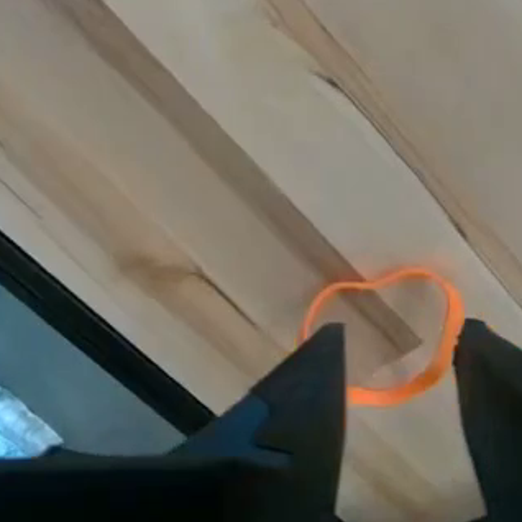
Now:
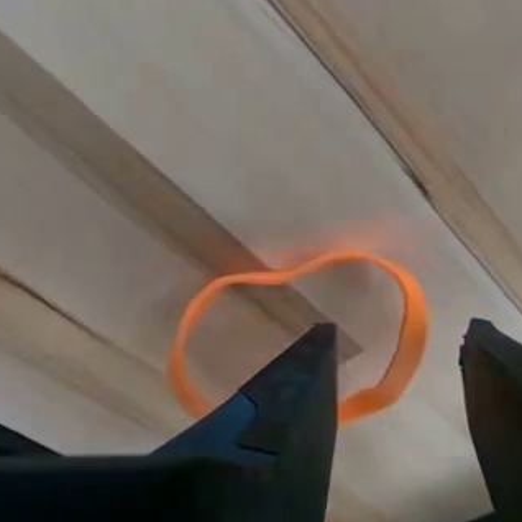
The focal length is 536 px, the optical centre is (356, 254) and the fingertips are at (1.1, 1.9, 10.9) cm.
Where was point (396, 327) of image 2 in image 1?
[444, 325]
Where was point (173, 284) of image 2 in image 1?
[303, 288]
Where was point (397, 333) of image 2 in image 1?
[444, 330]
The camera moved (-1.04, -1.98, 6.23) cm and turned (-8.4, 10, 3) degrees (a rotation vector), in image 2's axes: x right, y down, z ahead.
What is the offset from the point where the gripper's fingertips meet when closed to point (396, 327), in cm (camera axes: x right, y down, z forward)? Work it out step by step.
In image 1: (444, 325)
Lens distortion: small
Without the rotation = (444, 325) rotated by (8.4, -10, -3) degrees = (351, 243)
Shift in y = 243 − 327 = -84 px
Pixels from centre = 243 − 254 = -11 px
Depth = (focal length × move down − pixels from centre × move ahead) / shift = (536 × (-1.98) − (-11) × 6.23) / (-84) = (-1061.28 − (-68.53)) / (-84) = -992.75 / (-84) = 11.8 cm
Right of the camera = (x − centre x) × depth / focal length = (396 − 356) × 11.8 / 536 = 0.9 cm
Down from the camera = (y − centre y) × depth / focal length = (327 − 254) × 11.8 / 536 = 1.6 cm
From the fingertips = (right, down, depth) − fingertips = (0.9, 1.6, 11.8) − (1.1, 1.9, 10.9) = (-0.2, -0.3, 0.9) cm
Is that point where the fingertips would close? maybe
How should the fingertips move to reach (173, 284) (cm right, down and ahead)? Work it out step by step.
In image 1: (303, 288)
Lens distortion: small
Without the rotation = (303, 288) rotated by (8.4, -10, -3) degrees = (205, 214)
Shift in y = 214 − 284 = -70 px
Pixels from centre = 214 − 254 = -40 px
Depth = (focal length × move down − pixels from centre × move ahead) / shift = (536 × (-1.98) − (-40) × 6.23) / (-70) = (-1061.28 − (-249.2)) / (-70) = -812.08 / (-70) = 11.6 cm
Right of the camera = (x − centre x) × depth / focal length = (173 − 356) × 11.6 / 536 = -4.0 cm
Down from the camera = (y − centre y) × depth / focal length = (284 − 254) × 11.6 / 536 = 0.6 cm
From the fingertips = (right, down, depth) − fingertips = (-4.0, 0.6, 11.6) − (1.1, 1.9, 10.9) = (-5.1, -1.3, 0.7) cm
Is that point where the fingertips would close? no
